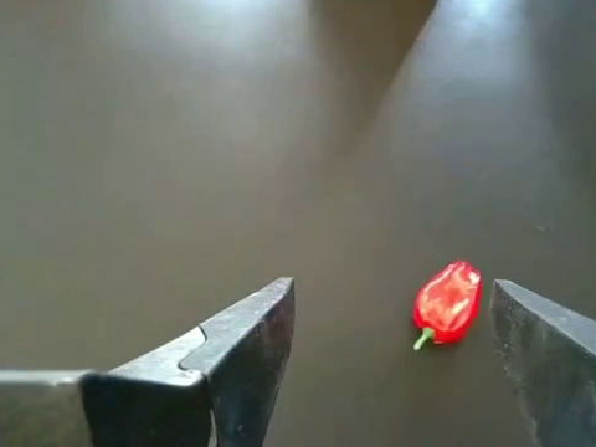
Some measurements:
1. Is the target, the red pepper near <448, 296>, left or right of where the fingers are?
right
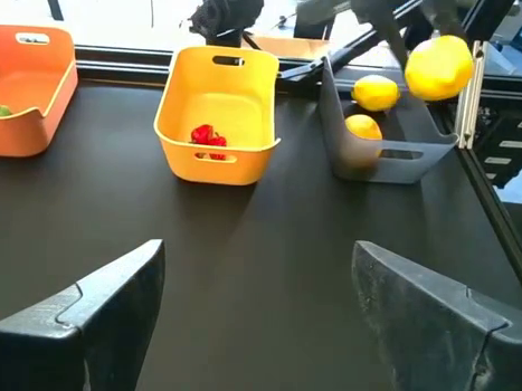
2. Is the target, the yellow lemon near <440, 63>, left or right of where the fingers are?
right
